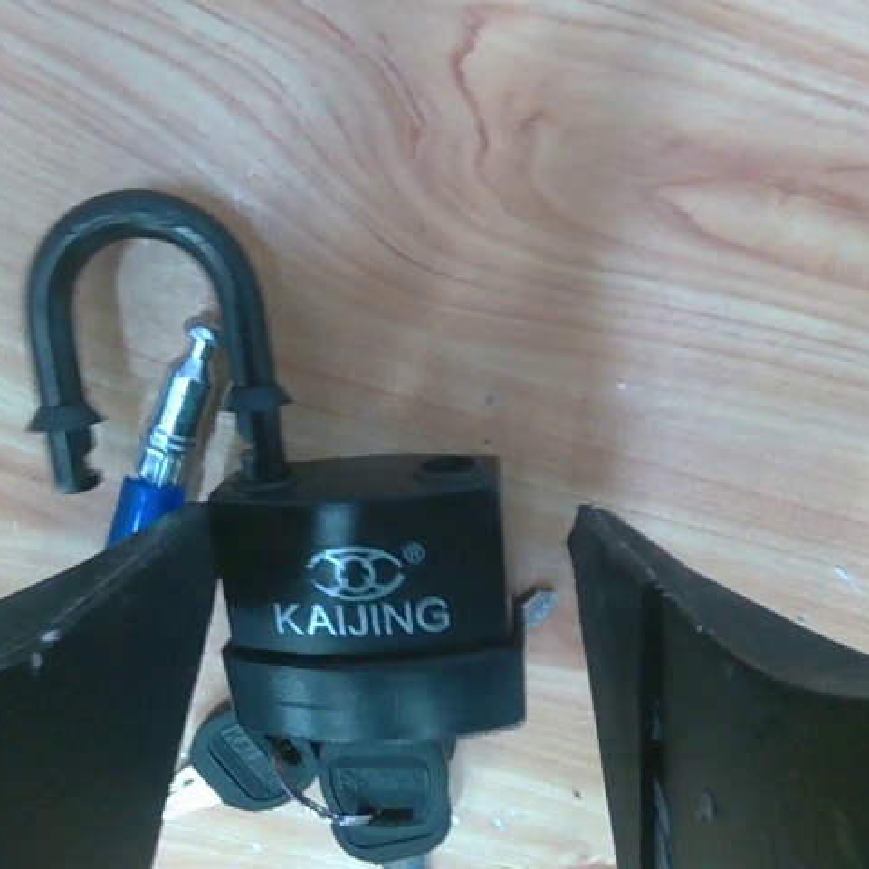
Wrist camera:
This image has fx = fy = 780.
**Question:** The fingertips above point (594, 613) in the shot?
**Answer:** Yes.

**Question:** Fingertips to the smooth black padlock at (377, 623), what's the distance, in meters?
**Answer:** 0.023 m.

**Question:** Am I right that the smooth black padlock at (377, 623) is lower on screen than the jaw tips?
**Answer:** Yes.

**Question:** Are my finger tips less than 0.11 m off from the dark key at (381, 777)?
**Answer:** Yes.

